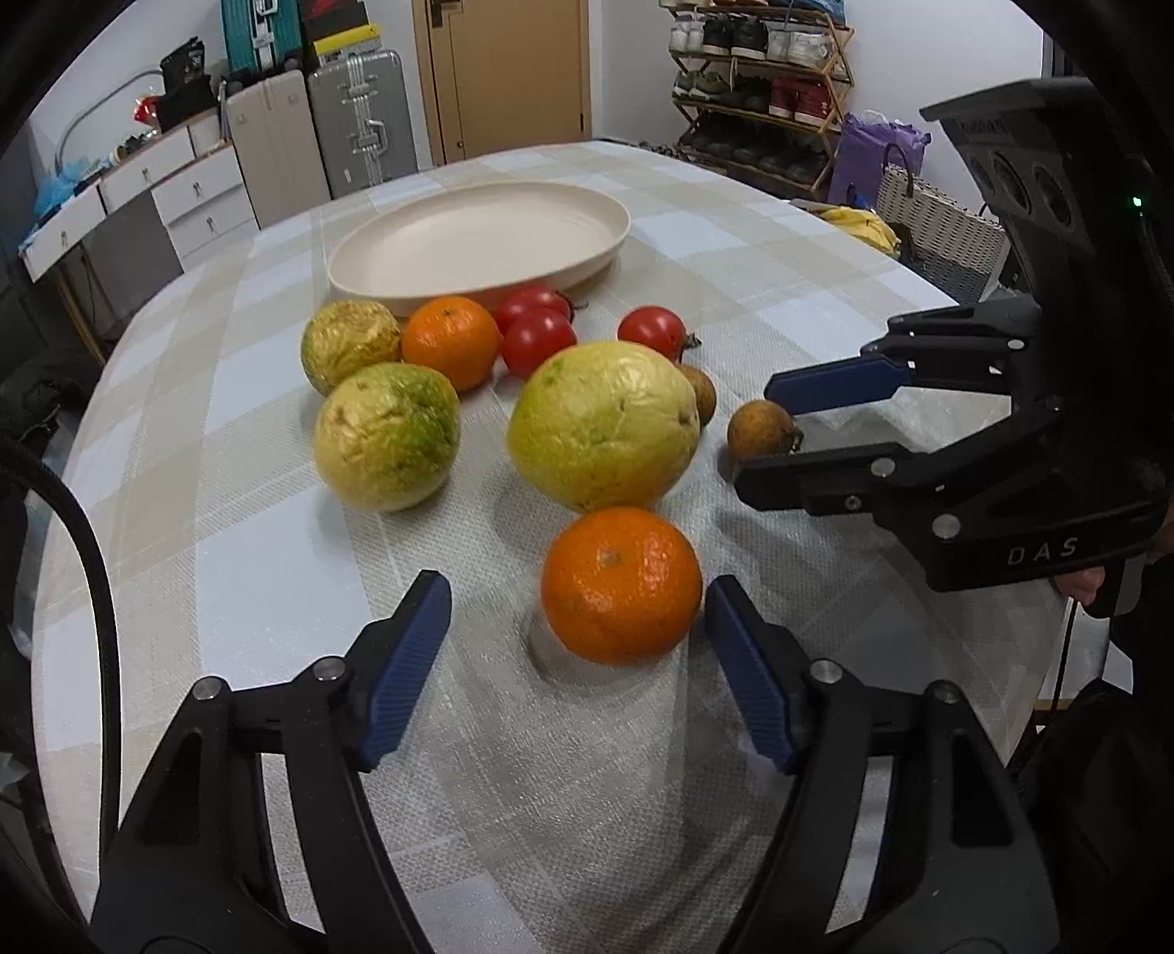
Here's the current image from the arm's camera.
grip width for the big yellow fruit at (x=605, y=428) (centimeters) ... 5.8
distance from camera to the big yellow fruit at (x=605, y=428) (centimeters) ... 13.1
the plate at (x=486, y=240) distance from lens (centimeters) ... 34.8
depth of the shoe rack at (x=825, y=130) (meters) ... 1.215
